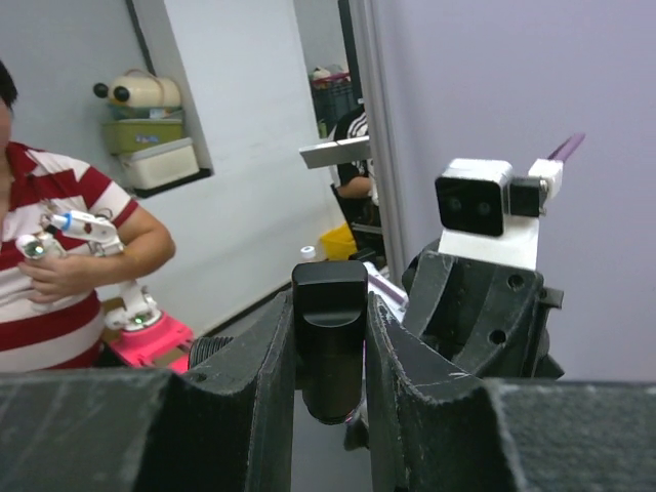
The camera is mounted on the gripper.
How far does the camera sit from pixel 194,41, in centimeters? 220.9 cm
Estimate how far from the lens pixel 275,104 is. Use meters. 2.617 m
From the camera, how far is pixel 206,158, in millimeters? 2389 mm
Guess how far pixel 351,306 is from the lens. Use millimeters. 132 mm
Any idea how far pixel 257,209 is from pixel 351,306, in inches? 101.3 in
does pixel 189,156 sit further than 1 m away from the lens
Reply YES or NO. YES
